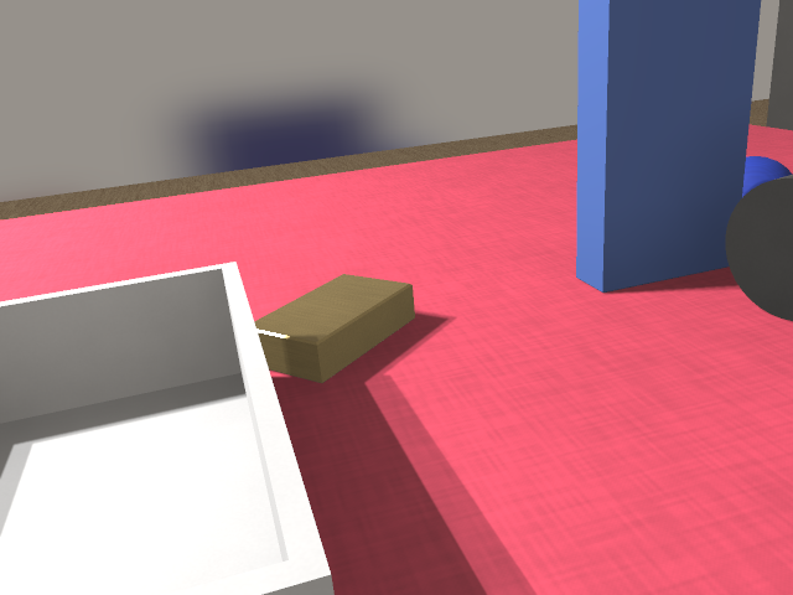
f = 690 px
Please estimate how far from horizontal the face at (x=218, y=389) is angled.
Roughly 0 deg
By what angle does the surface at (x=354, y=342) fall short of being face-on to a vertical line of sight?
Roughly 90 deg
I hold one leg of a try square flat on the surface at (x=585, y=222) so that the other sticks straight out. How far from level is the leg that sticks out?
Roughly 0 deg
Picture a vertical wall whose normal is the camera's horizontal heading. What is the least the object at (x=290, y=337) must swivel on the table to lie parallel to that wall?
Roughly 57 deg
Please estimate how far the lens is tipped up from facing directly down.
Roughly 69 deg
